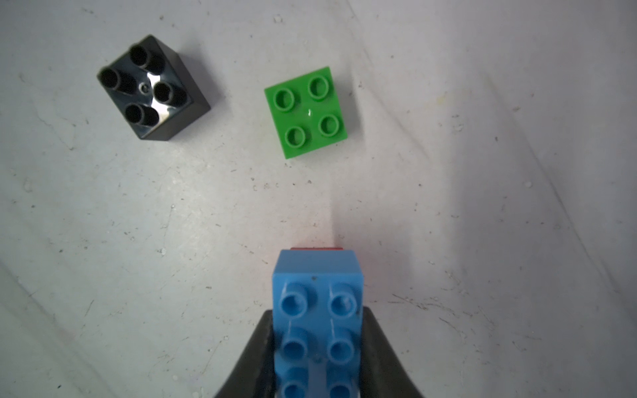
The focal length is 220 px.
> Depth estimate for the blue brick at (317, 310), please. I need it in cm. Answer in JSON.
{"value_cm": 7.5}
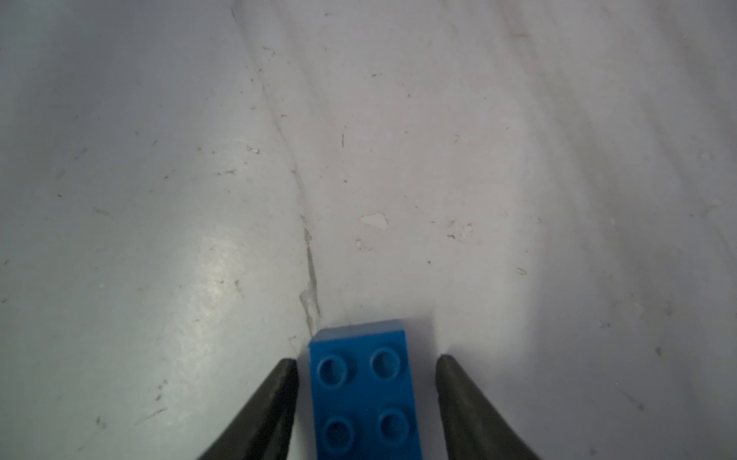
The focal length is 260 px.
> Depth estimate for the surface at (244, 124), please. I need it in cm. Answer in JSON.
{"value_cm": 11.5}
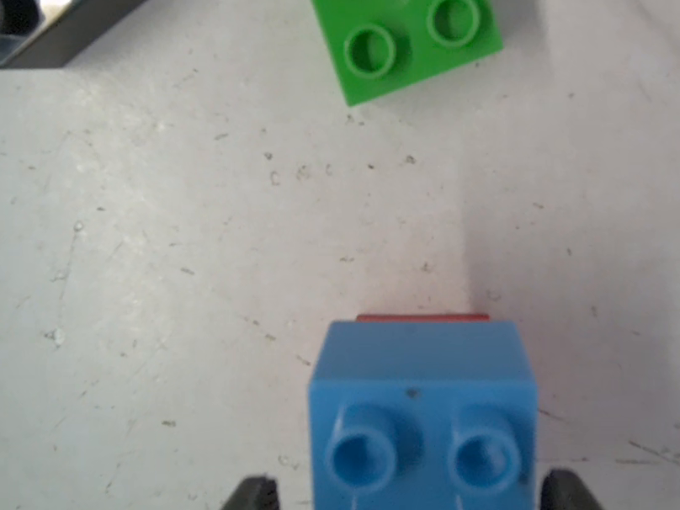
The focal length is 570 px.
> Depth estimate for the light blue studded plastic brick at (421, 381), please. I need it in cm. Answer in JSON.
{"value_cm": 8.5}
